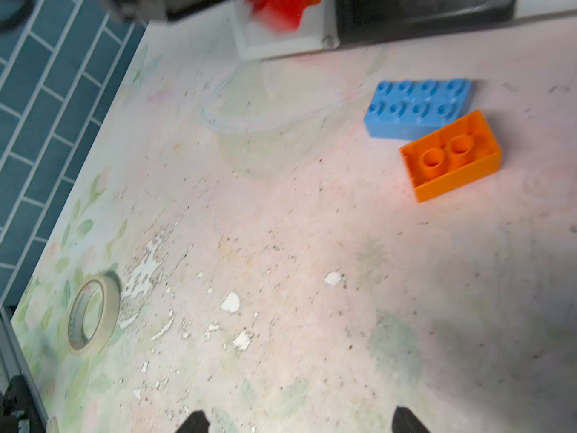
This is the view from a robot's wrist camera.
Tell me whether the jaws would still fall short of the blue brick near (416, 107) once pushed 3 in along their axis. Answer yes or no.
yes
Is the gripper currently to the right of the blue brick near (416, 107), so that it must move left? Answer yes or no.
no
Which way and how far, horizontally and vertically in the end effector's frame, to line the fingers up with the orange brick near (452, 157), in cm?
It's 9.7 cm right and 6.0 cm up in the gripper's frame.
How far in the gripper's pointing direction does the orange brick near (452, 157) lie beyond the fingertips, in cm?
Approx. 12.1 cm.
